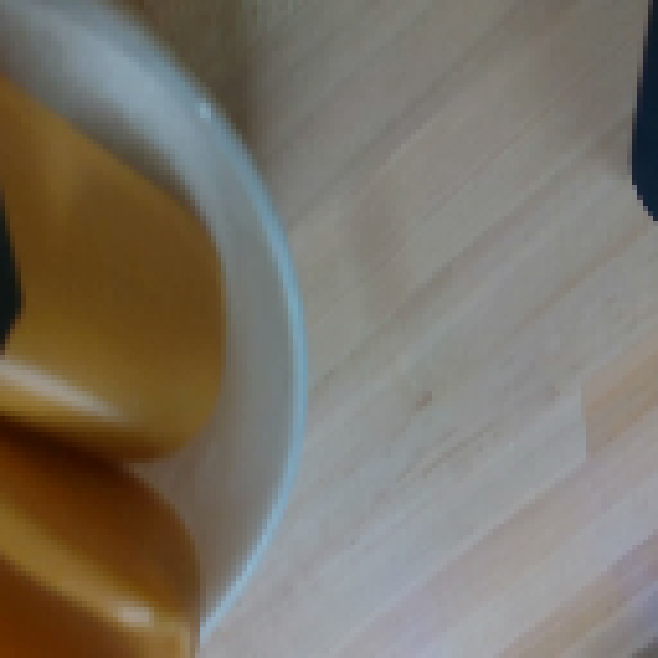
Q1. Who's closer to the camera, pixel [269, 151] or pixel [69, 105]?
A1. pixel [69, 105]

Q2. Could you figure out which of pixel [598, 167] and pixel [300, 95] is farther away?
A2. pixel [598, 167]

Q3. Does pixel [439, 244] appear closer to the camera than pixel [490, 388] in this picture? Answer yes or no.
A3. yes

